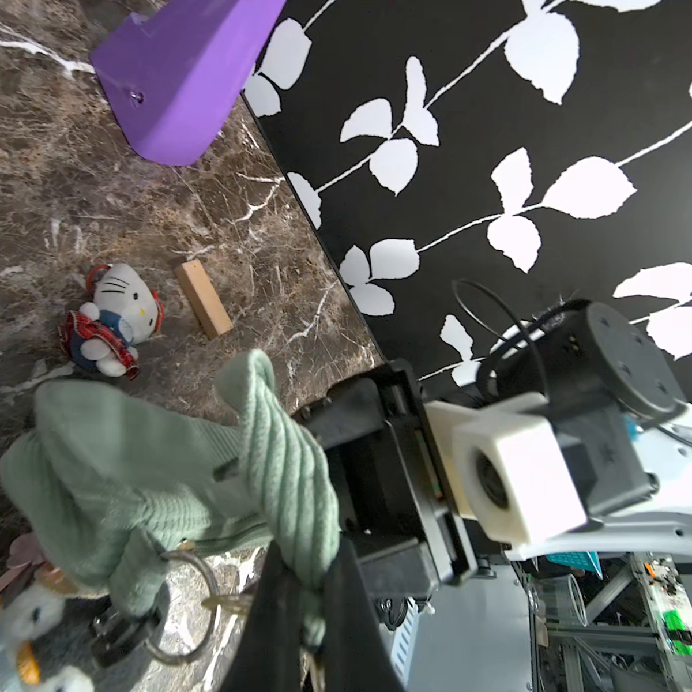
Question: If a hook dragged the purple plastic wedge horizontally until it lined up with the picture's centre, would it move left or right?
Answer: right

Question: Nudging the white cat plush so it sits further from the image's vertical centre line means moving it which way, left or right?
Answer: left

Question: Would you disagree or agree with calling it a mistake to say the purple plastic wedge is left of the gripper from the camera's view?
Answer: disagree

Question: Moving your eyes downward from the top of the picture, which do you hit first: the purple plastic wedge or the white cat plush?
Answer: the purple plastic wedge

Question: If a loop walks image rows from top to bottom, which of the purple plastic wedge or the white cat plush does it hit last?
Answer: the white cat plush

